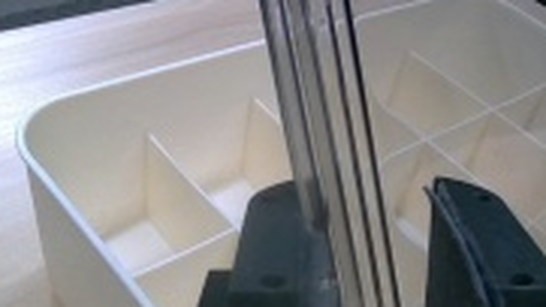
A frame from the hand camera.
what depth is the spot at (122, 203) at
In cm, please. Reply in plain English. I'd say 28.6 centimetres.
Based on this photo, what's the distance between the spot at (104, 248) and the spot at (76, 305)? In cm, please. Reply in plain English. 5.8 centimetres or so.
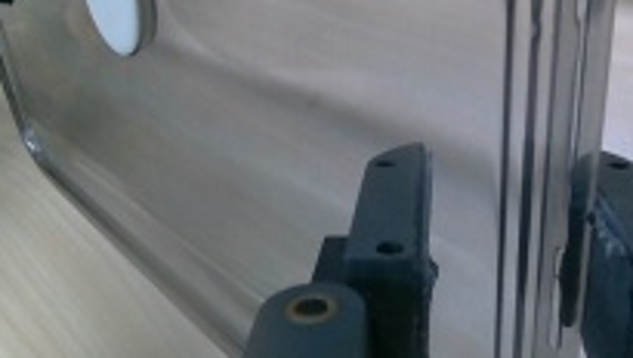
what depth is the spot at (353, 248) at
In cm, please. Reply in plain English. I'd say 7.8 centimetres.
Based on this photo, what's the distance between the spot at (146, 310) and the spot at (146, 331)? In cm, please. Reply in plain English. 0.9 centimetres or so.
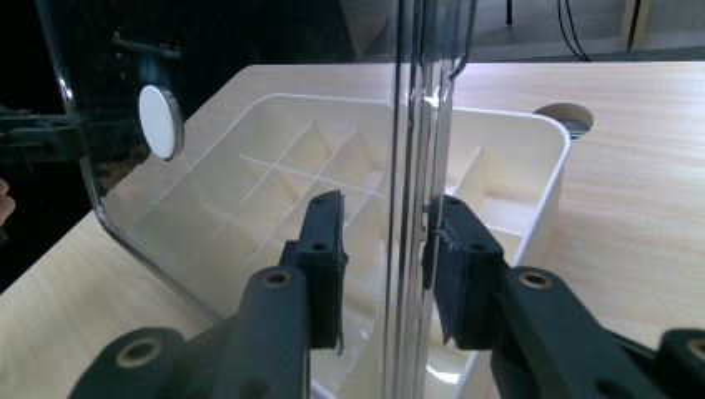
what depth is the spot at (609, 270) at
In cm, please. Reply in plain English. I'd say 21.7 centimetres.
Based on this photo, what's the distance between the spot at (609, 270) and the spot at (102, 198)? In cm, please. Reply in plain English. 35.7 centimetres or so.
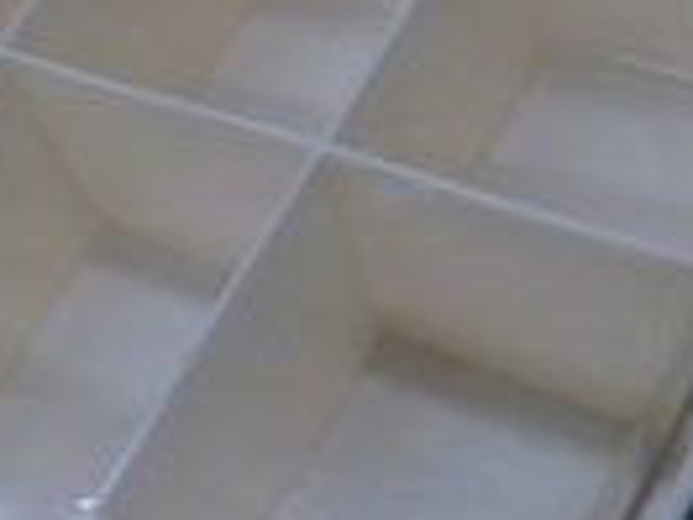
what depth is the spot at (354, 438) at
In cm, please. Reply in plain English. I'd say 17.6 centimetres.
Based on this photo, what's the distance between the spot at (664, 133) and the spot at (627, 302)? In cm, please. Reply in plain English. 6.1 centimetres or so.
